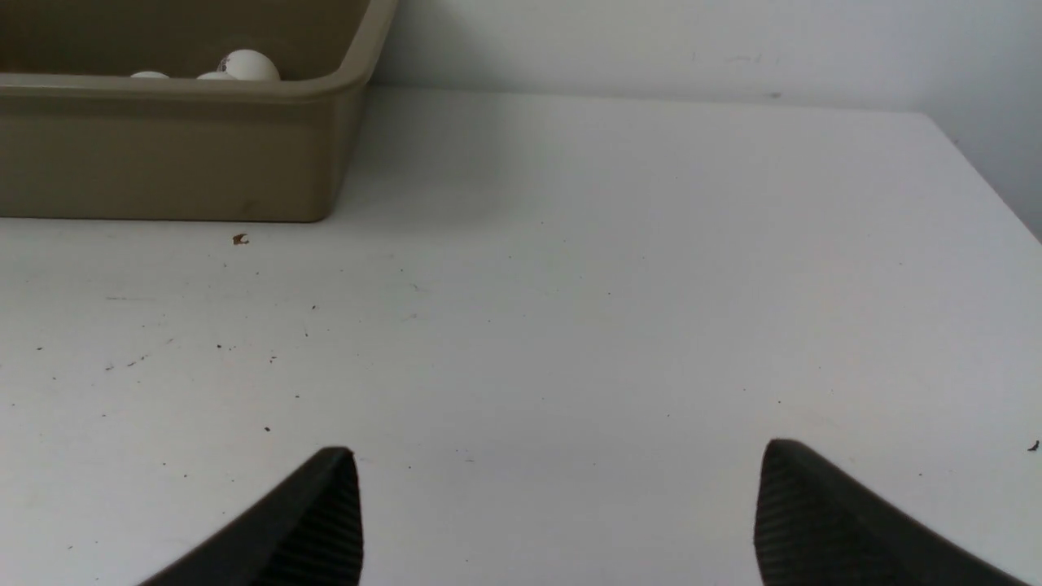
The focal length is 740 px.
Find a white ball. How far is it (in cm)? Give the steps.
Position in the image: (247, 66)
Edges: (220, 64), (273, 64)
Apparent size = 273 - 220 = 53 px
True size ≈ 3.3 cm
Distance = focal length * true size / apparent size = 740 * 3.3 / 53 = 46.1 cm
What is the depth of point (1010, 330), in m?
0.380
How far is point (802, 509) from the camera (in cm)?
10.2
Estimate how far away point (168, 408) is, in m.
0.304
